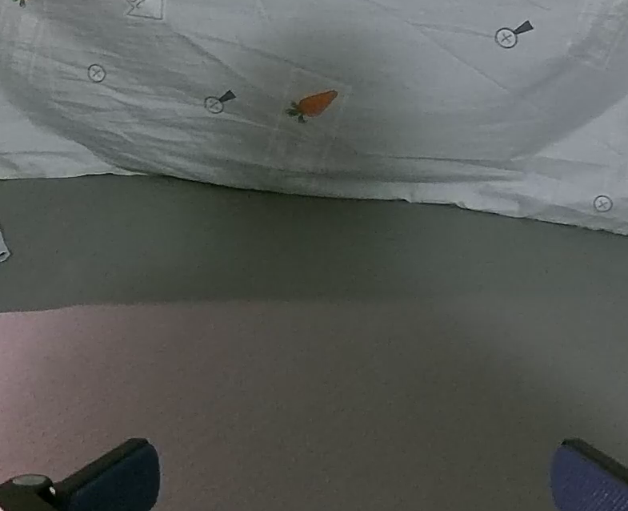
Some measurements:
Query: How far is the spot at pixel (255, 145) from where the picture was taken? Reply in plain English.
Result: It's roughly 85.5 centimetres from the lens.
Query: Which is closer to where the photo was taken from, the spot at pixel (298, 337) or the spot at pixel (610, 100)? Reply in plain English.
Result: Looks like the spot at pixel (298, 337).
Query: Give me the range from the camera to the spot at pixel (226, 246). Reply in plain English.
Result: About 75.5 centimetres from the camera.
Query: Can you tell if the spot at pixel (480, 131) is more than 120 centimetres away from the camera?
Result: No
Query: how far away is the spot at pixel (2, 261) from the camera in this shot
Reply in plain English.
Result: Maybe 70.3 centimetres.
